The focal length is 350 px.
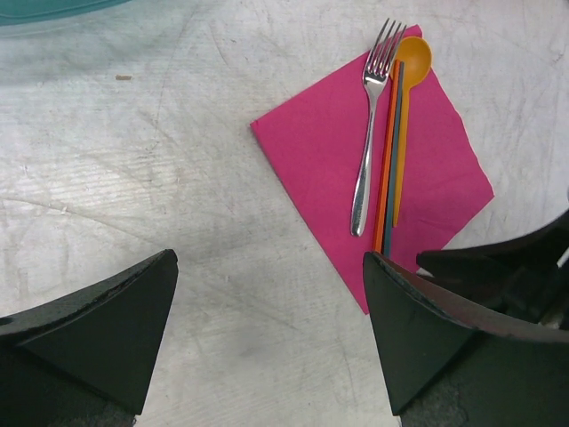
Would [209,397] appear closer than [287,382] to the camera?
Yes

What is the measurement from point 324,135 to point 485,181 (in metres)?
0.197

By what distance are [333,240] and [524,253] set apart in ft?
0.478

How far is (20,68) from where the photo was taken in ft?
0.769

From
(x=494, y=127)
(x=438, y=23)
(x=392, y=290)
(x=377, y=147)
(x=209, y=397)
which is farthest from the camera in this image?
(x=494, y=127)

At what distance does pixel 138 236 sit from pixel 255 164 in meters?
0.107

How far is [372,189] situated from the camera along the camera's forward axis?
32.6 cm

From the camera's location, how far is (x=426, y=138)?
346 millimetres

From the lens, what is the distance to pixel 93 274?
9.79 inches

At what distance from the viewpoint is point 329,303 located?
312 millimetres

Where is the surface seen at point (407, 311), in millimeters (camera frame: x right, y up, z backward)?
(35, -26, -98)

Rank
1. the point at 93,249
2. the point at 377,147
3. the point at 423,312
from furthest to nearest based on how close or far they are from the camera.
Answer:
the point at 377,147 > the point at 93,249 > the point at 423,312

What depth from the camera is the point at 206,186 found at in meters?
0.276

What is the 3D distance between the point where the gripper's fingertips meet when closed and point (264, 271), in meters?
0.145

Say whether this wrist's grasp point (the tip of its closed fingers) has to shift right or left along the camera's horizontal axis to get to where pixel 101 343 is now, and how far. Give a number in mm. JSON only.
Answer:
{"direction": "left", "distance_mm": 41}

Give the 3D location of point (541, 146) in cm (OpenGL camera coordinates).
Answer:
(30.5, 8.3, -40.6)

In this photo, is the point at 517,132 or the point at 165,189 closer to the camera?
the point at 165,189

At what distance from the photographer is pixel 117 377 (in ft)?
0.317

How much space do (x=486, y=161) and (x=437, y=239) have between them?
0.109m

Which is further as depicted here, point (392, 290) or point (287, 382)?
point (287, 382)

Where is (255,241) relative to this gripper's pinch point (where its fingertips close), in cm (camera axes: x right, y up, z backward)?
(-1.7, -0.3, -14.0)

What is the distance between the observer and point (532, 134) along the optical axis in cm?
40.1

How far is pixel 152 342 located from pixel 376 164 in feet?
0.858

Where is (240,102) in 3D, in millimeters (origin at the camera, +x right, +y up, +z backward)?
(-34, 94, -285)

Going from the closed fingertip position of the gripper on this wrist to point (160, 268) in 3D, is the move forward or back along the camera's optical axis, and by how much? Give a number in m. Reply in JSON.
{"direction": "back", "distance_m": 0.020}

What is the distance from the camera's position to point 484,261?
22.9 centimetres

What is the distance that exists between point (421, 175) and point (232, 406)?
10.68 inches
